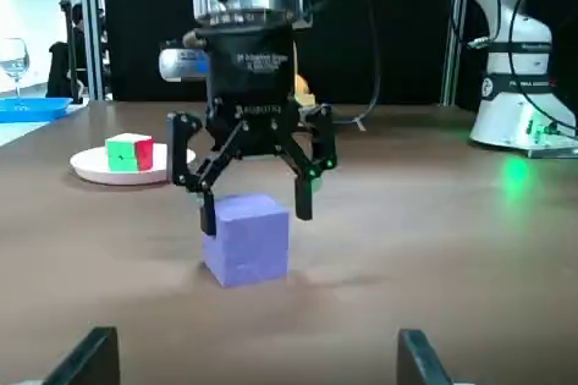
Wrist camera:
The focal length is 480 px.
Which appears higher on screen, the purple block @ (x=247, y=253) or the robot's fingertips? The purple block @ (x=247, y=253)
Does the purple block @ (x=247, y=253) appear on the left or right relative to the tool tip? Left
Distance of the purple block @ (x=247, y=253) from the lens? 397 mm
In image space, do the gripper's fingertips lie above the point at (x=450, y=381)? Yes
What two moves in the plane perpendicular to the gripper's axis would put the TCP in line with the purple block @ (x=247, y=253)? Left 28 mm, then down 40 mm
